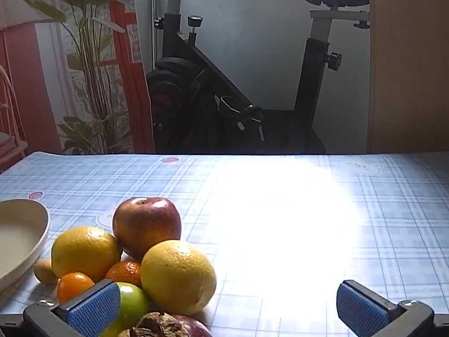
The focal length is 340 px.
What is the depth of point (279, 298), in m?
0.278
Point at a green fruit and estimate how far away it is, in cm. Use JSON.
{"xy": [133, 304], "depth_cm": 22.1}
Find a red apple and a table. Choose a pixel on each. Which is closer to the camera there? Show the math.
Red apple: pixel (147, 224), depth ≈ 28.9 cm
Table: pixel (365, 227), depth ≈ 35.0 cm
Compare the depths: 28.9 < 35.0
Closer: red apple
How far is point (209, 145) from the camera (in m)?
1.297
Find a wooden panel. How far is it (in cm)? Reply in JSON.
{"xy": [447, 35], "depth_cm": 42.5}
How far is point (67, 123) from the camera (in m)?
1.002
